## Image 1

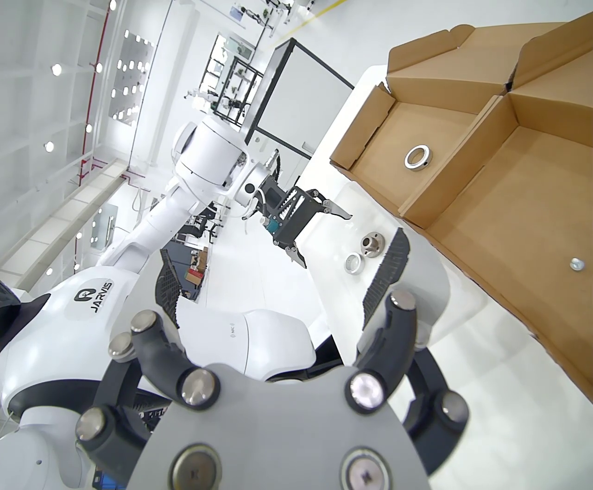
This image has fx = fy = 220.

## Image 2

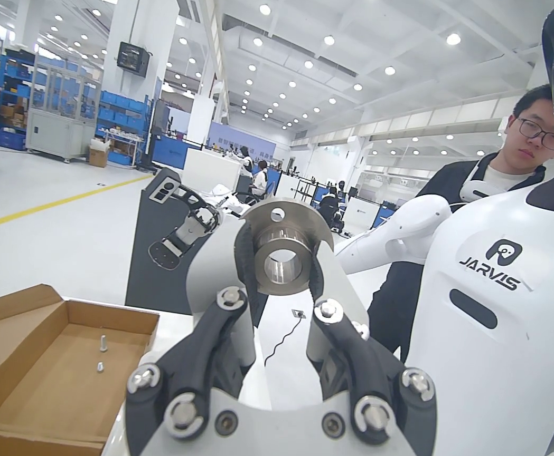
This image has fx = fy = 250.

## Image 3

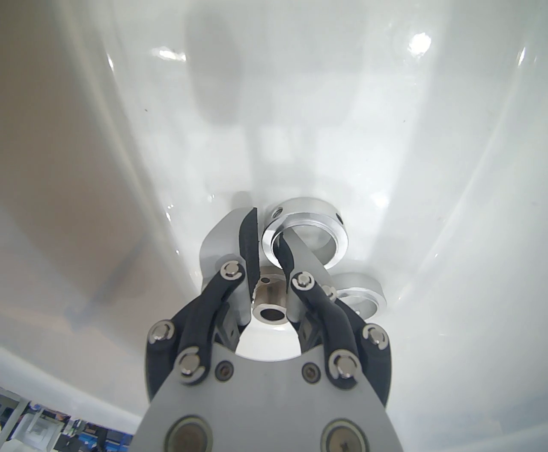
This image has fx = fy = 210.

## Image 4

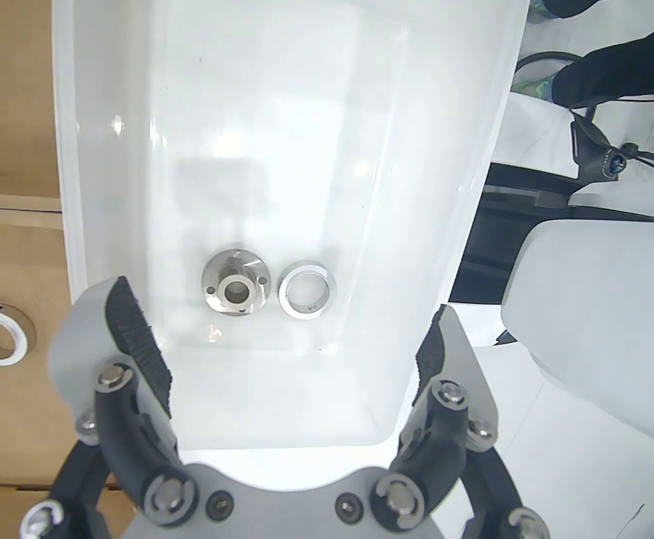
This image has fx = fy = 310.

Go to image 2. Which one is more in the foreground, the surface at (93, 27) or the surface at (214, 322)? The surface at (214, 322).
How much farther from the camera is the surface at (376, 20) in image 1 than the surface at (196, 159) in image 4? 186.2 cm.
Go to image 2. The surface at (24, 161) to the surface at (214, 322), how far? Roughly 572.6 cm.
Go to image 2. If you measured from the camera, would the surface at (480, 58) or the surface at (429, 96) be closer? The surface at (480, 58).
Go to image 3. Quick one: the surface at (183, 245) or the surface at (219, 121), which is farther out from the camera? The surface at (183, 245).
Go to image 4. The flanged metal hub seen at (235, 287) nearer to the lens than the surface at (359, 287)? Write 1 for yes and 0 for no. 1
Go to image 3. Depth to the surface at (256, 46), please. Roughly 7.5 cm.
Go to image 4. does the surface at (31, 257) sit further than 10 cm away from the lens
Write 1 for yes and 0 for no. 1
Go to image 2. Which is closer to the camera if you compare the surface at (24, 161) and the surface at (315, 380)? The surface at (315, 380).
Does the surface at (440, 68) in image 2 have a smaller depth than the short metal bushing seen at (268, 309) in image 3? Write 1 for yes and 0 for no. 0
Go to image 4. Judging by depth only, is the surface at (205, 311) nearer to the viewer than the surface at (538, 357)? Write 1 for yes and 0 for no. 1
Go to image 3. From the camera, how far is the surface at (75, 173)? Roughly 8.2 cm.
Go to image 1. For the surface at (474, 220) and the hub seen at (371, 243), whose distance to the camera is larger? The hub seen at (371, 243).
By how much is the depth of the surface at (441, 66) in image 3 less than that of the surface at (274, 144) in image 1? 95.4 cm.
